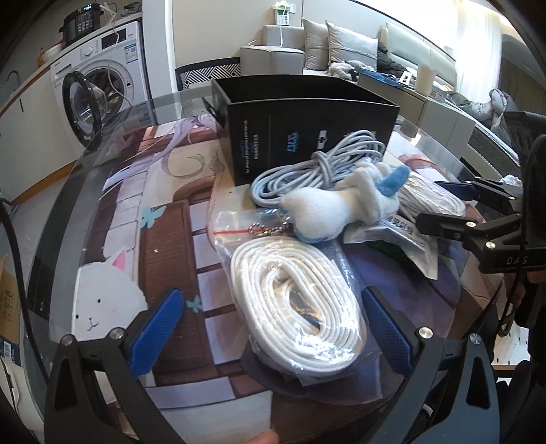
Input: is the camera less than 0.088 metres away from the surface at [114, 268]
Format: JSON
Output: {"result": false}
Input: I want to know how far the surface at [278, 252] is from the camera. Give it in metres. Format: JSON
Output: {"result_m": 0.112}
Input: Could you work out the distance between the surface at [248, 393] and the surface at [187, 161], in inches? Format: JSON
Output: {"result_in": 8.5}
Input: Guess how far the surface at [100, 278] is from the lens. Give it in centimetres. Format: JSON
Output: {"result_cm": 11.6}
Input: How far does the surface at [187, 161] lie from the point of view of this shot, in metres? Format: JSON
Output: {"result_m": 0.206}
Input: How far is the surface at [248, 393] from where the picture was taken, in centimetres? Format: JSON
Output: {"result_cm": 8.2}
